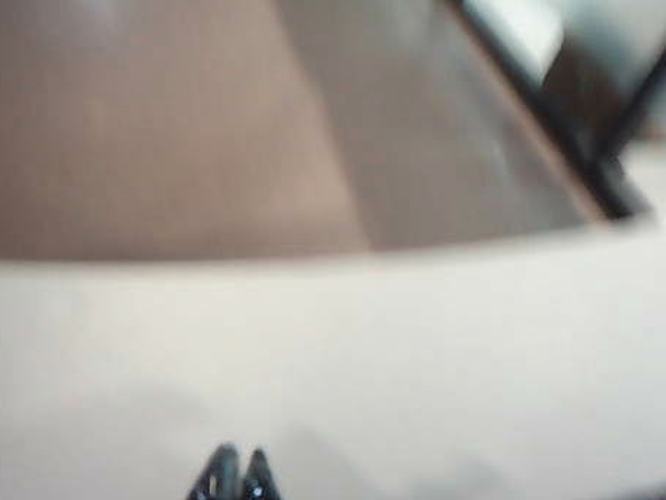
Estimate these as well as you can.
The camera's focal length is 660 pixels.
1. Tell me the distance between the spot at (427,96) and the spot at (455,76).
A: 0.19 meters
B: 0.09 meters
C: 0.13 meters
A
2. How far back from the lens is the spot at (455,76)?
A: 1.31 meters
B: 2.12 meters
B
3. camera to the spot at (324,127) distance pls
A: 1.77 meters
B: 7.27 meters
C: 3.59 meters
A
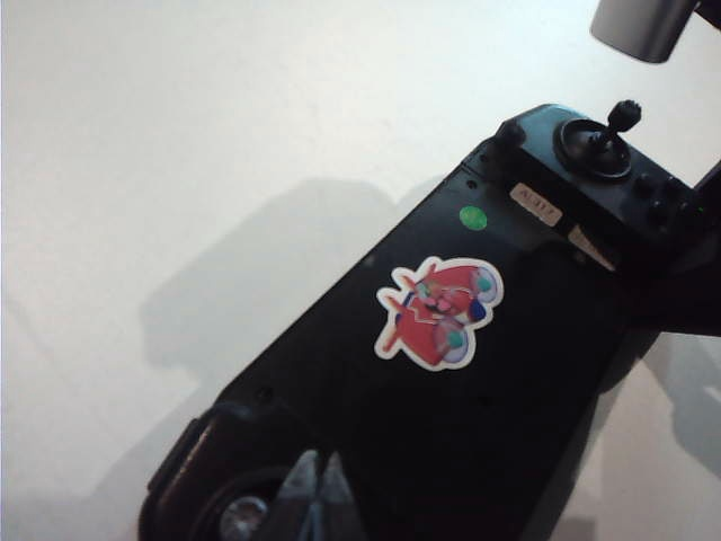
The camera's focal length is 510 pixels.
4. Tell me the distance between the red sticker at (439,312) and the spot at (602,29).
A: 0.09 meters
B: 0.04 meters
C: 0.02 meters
A
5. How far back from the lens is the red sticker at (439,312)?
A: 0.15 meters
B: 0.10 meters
A
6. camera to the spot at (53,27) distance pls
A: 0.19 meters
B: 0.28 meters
A
